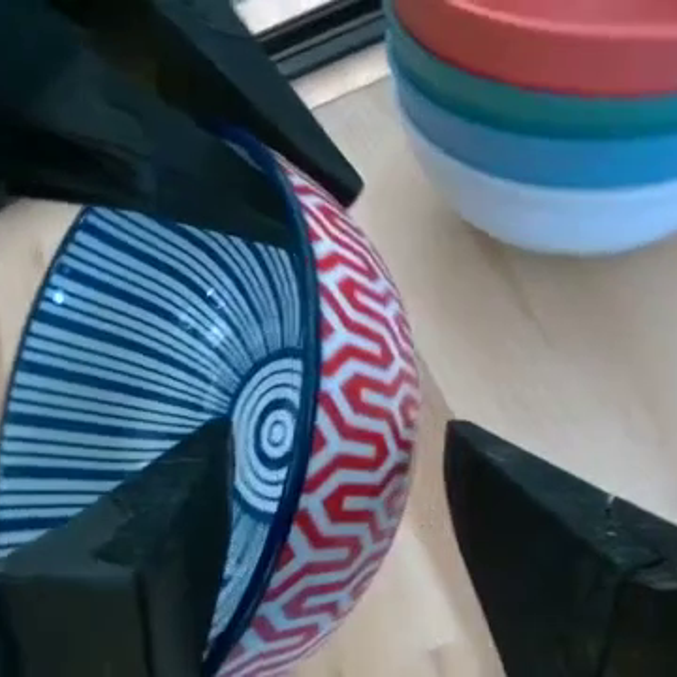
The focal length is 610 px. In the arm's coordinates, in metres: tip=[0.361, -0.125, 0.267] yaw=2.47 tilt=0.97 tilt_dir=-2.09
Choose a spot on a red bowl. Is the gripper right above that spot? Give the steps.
Red bowl: pixel (598, 47)
Where the gripper would land: (342, 445)
Gap right in the picture: about 0.078 m
Gap up in the picture: about 0.118 m
Picture right, in the arm's axes = (cos(yaw), sin(yaw)) = (cos(2.47), sin(2.47)) = (-0.783, 0.622)
Picture up, in the arm's axes = (-sin(yaw), cos(yaw)) = (-0.622, -0.783)
Move = gap right * picture right + gap up * picture up = 0.078 * (-0.783, 0.622) + 0.118 * (-0.622, -0.783) = (-0.134, -0.044) m
Target = tip + move = (0.361, -0.125) + (-0.134, -0.044) = (0.227, -0.169) m
Distance to move = sqrt((-0.134)^2 + (-0.044)^2) = 0.141 m
Lined up (within 0.02 m)? 0.141 >= 0.02, so no
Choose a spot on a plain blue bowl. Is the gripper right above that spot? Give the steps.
Plain blue bowl: pixel (561, 162)
Where the gripper would land: (342, 445)
Gap right in the picture: about 0.072 m
Gap up in the picture: about 0.116 m
Picture right, in the arm's axes = (cos(yaw), sin(yaw)) = (cos(2.47), sin(2.47)) = (-0.783, 0.622)
Picture up, in the arm's axes = (-sin(yaw), cos(yaw)) = (-0.622, -0.783)
Move = gap right * picture right + gap up * picture up = 0.072 * (-0.783, 0.622) + 0.116 * (-0.622, -0.783) = (-0.129, -0.046) m
Target = tip + move = (0.361, -0.125) + (-0.129, -0.046) = (0.232, -0.171) m
Distance to move = sqrt((-0.129)^2 + (-0.046)^2) = 0.137 m
Lined up (within 0.02 m)? 0.137 >= 0.02, so no
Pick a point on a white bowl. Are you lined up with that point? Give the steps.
White bowl: pixel (572, 222)
Where the gripper would land: (342, 445)
Gap right in the picture: about 0.081 m
Gap up in the picture: about 0.115 m
Picture right, in the arm's axes = (cos(yaw), sin(yaw)) = (cos(2.47), sin(2.47)) = (-0.783, 0.622)
Picture up, in the arm's axes = (-sin(yaw), cos(yaw)) = (-0.622, -0.783)
Move = gap right * picture right + gap up * picture up = 0.081 * (-0.783, 0.622) + 0.115 * (-0.622, -0.783) = (-0.135, -0.040) m
Target = tip + move = (0.361, -0.125) + (-0.135, -0.040) = (0.226, -0.165) m
Distance to move = sqrt((-0.135)^2 + (-0.040)^2) = 0.141 m
Lined up (within 0.02 m)? 0.141 >= 0.02, so no
